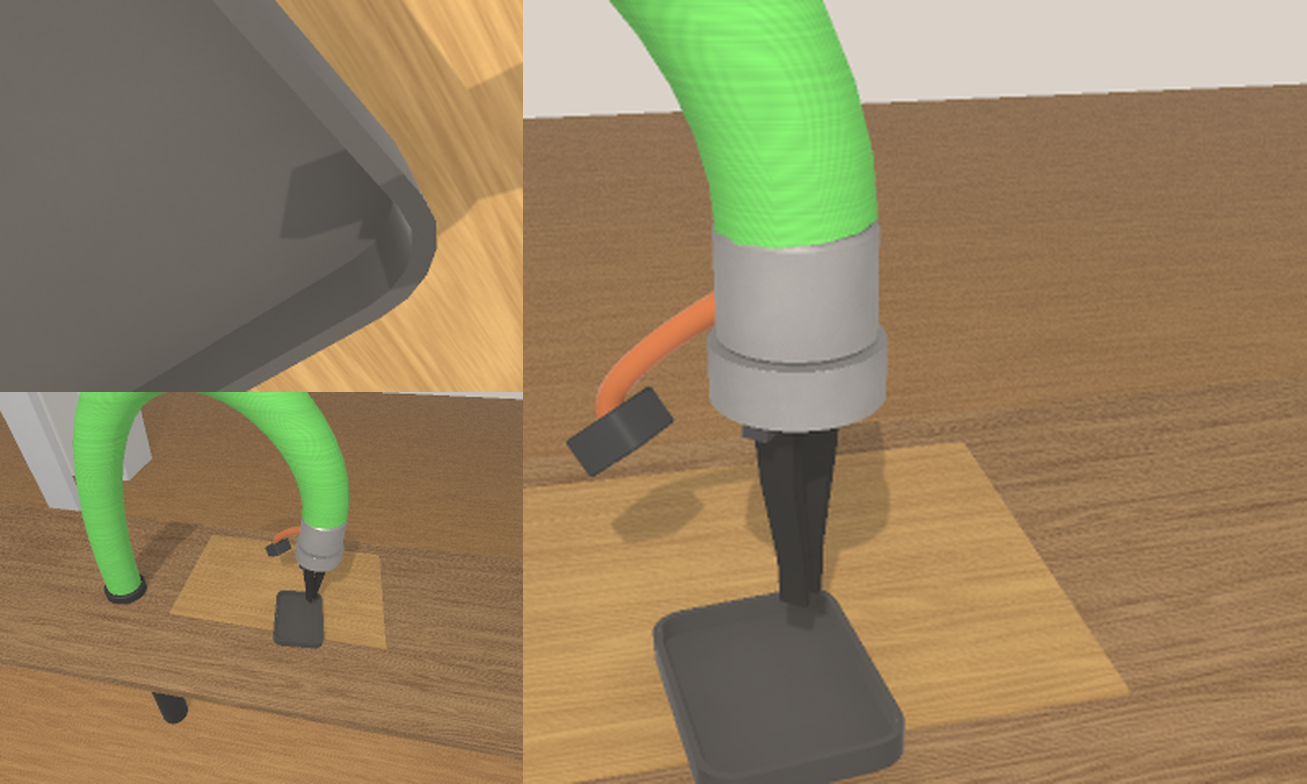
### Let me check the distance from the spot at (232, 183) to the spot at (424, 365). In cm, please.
Between the spot at (232, 183) and the spot at (424, 365), the distance is 6.7 centimetres.

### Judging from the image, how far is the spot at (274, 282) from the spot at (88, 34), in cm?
Taking depth into account, the spot at (274, 282) and the spot at (88, 34) are 6.0 centimetres apart.

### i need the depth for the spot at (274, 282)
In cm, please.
The photo places the spot at (274, 282) at a depth of 14.1 centimetres.

